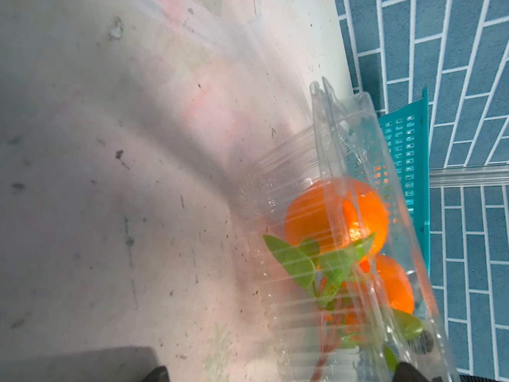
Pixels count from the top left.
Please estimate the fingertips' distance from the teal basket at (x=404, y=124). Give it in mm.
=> 340mm
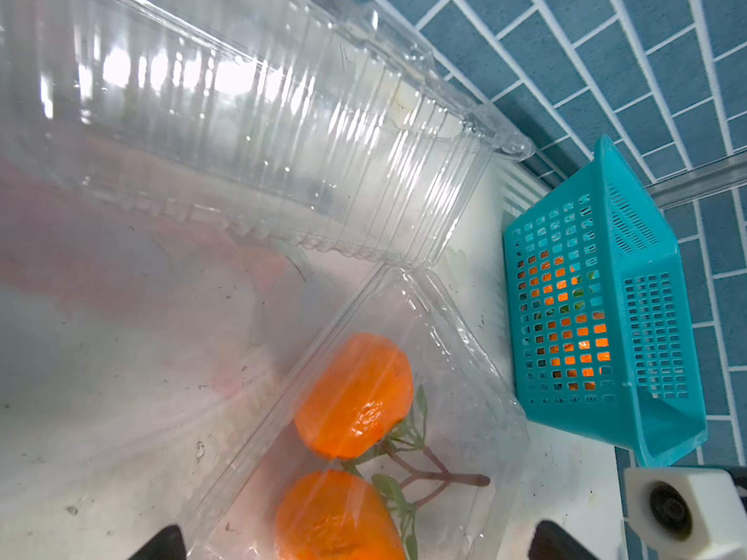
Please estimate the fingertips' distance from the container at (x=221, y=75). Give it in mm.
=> 209mm
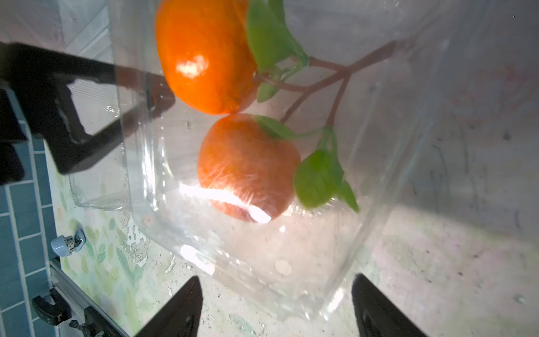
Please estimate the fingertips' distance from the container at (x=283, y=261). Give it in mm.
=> 85mm
